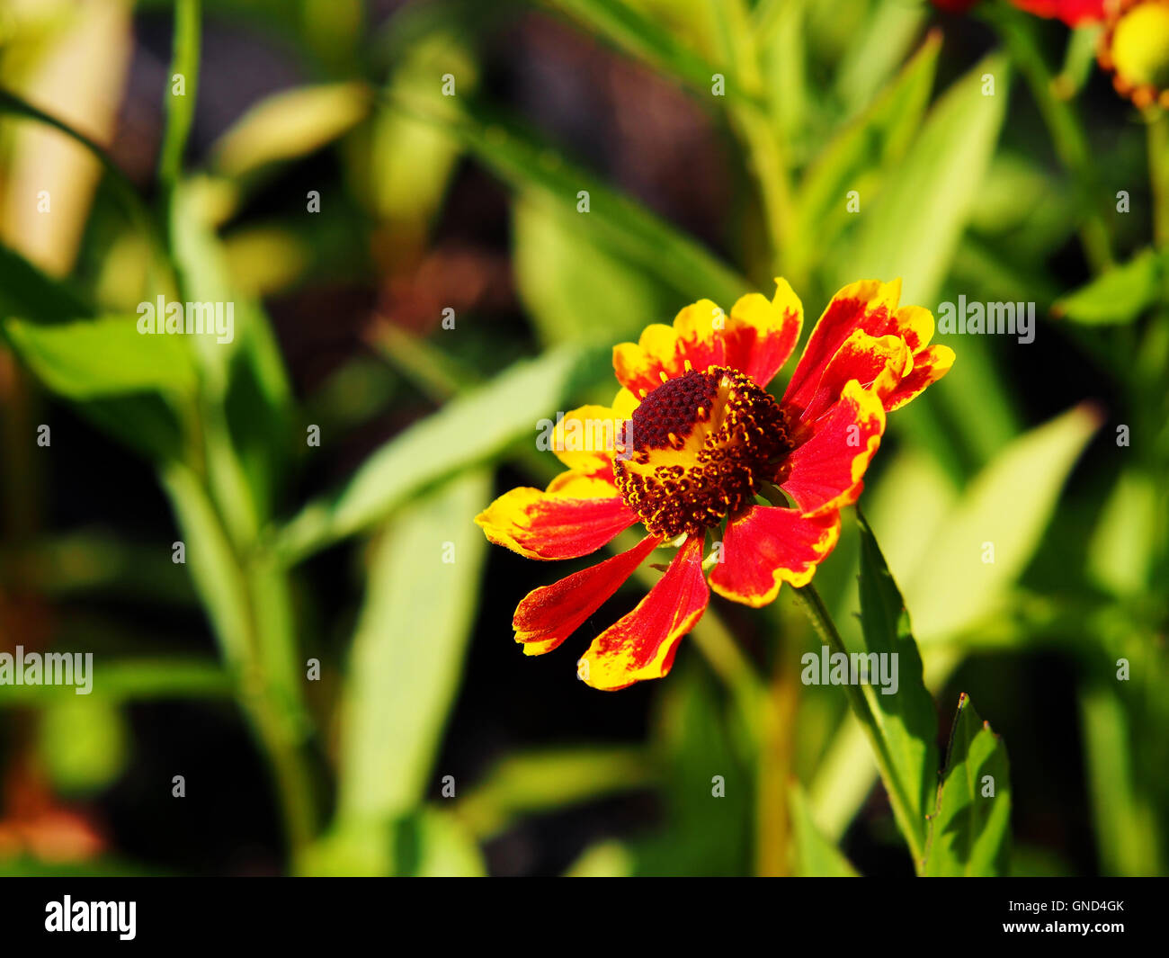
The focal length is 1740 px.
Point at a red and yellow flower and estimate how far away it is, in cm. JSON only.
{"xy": [714, 466], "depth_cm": 17.6}
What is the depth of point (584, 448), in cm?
19.0
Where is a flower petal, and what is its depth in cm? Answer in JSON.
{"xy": [554, 522], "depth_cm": 18.6}
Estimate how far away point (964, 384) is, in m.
0.280
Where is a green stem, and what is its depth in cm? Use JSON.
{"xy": [863, 716], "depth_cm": 15.9}
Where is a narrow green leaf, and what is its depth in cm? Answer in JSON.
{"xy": [603, 205], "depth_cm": 24.1}
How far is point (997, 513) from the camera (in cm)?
24.5
